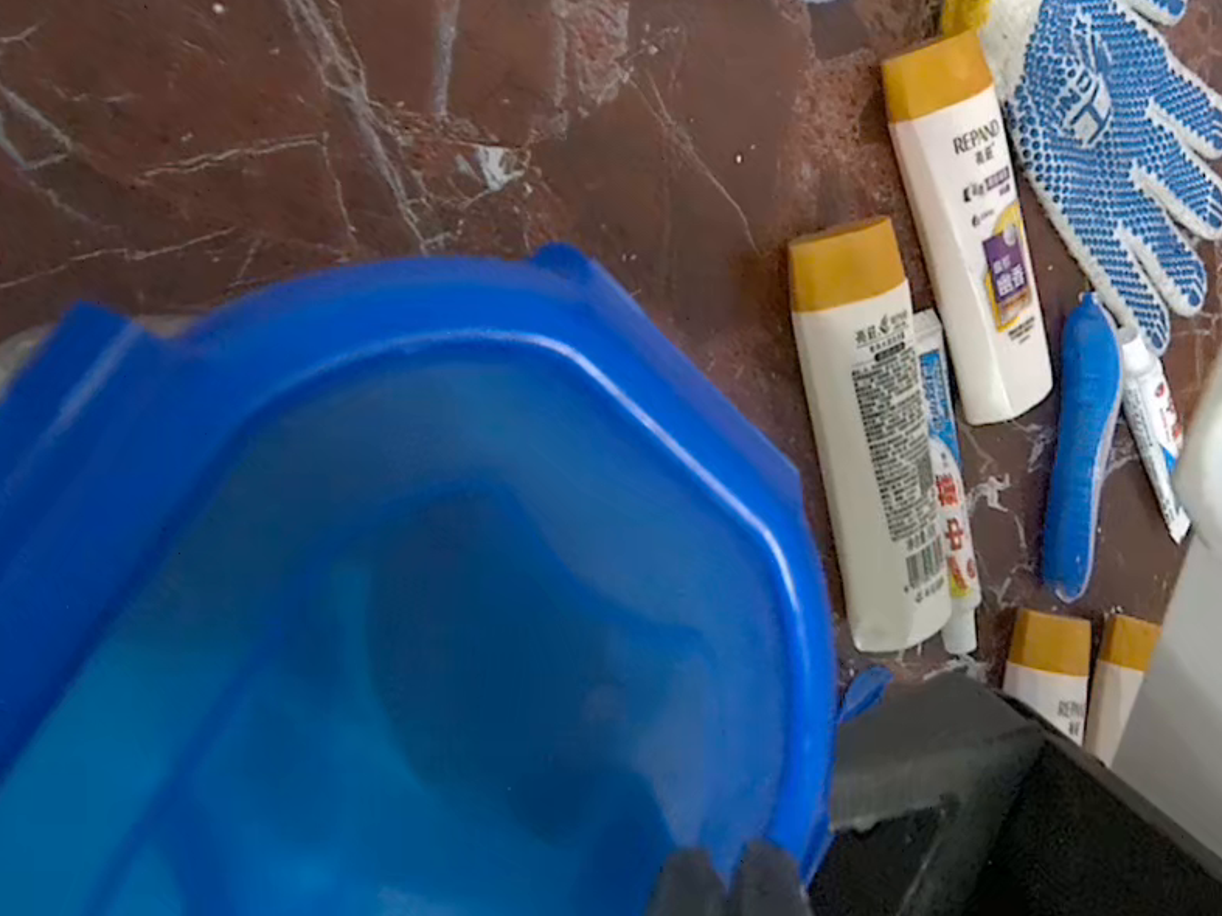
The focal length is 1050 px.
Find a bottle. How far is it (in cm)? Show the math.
Position in the image: (940, 90)
Opposite edges: (925, 43), (1021, 411)
Apparent size = sqrt((1021 - 925)**2 + (411 - 43)**2) = 380 px
Actual size ~ 11.8 cm
Distance from the camera = focal length * actual size / apparent size = 1050 * 11.8 / 380 = 32.6 cm
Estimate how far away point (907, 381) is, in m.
0.310
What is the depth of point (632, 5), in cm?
27.2
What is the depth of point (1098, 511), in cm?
43.4
